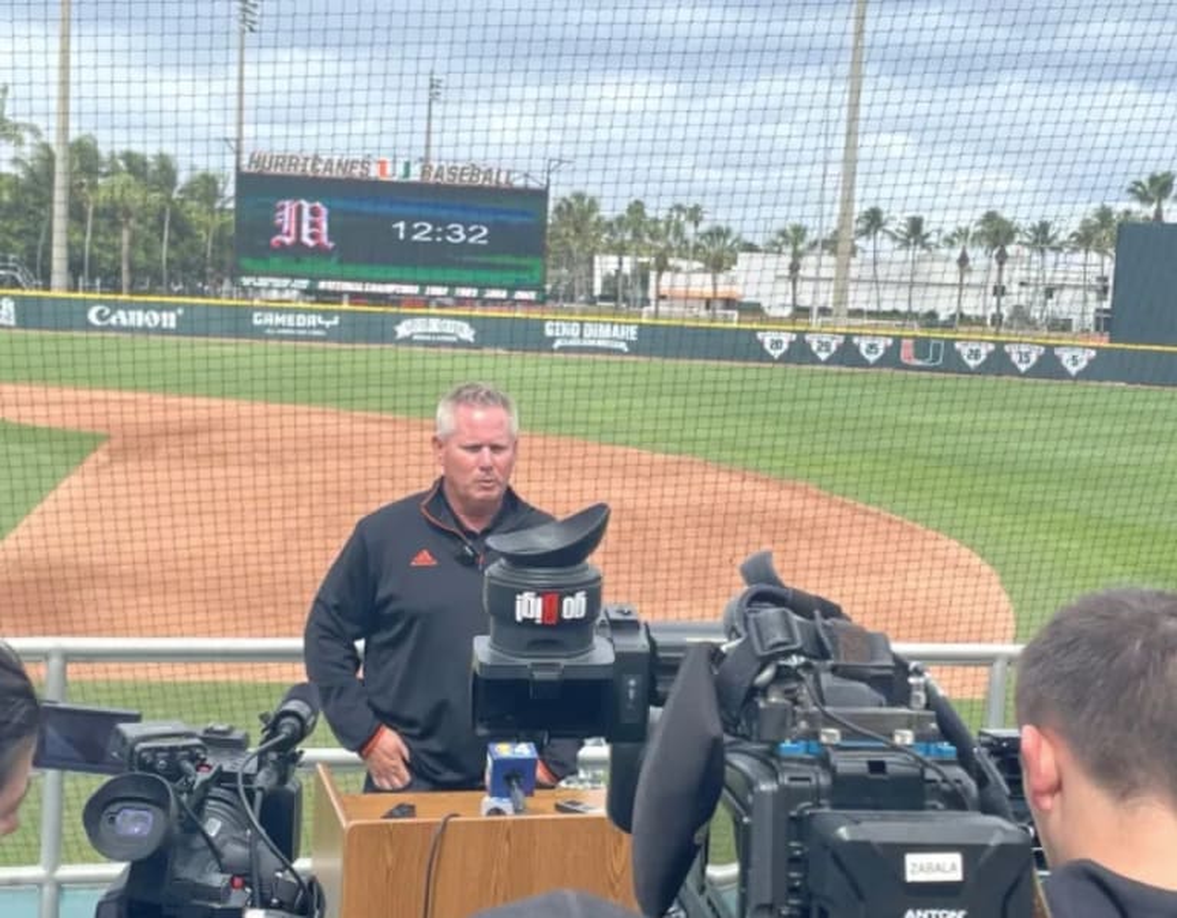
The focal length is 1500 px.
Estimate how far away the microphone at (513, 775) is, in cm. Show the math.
Opposite edges: (510, 742), (510, 815)
Physical size across the view ≈ 14.0 cm
Apparent size = 815 - 742 = 73 px
Distance = focal length × physical size / apparent size = 1500 × 14.0 / 73 = 287.7 cm
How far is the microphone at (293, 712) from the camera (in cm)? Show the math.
Opposite edges: (260, 744), (315, 689)
Physical size across the view ≈ 11.6 cm
Apparent size = √((315 - 260)² + (744 - 689)²) = 78 px
Distance = focal length × physical size / apparent size = 1500 × 11.6 / 78 = 223.1 cm
